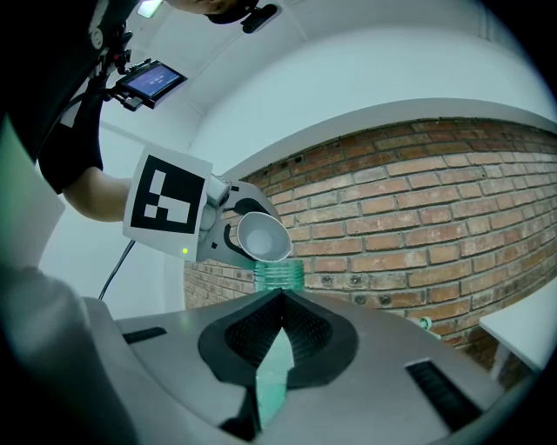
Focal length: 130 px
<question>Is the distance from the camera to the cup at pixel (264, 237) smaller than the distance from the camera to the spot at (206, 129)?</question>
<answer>Yes.</answer>
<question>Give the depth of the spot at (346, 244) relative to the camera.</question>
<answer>39.2cm.</answer>
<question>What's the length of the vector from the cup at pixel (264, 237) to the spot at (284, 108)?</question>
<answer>62.3cm.</answer>
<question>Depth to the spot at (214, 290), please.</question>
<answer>70.8cm.</answer>
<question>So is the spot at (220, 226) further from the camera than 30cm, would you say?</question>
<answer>No.</answer>
